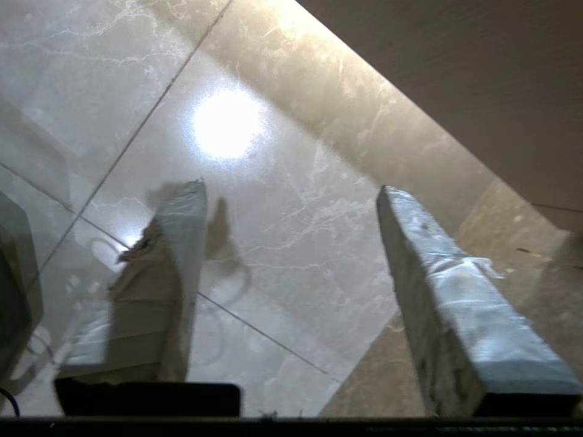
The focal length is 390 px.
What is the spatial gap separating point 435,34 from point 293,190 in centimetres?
30.7

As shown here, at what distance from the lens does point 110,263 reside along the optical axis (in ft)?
1.827

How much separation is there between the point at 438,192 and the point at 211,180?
1.210 ft

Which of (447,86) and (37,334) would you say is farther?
(37,334)

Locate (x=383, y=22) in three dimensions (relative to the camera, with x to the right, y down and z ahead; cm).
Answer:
(8.3, -17.9, 36.0)

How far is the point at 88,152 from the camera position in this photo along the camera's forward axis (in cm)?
52.1

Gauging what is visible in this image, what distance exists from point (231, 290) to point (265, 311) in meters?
0.066

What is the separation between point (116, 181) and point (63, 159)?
7.7 cm

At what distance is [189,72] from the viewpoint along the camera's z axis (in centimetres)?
53.0

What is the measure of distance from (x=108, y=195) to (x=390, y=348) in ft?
1.638

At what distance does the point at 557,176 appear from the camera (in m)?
0.418

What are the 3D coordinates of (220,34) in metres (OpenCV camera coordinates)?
(-0.099, -0.254, 0.530)

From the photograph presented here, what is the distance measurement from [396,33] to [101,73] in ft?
1.253

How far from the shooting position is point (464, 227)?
0.686 meters

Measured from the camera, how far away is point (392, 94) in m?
0.608

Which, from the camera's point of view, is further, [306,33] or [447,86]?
[306,33]

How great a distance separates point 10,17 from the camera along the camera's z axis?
18.60 inches

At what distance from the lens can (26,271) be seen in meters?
0.533

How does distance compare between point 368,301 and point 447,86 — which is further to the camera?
point 368,301

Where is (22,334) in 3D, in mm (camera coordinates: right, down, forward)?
(-342, 147, 464)

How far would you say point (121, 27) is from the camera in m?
0.502
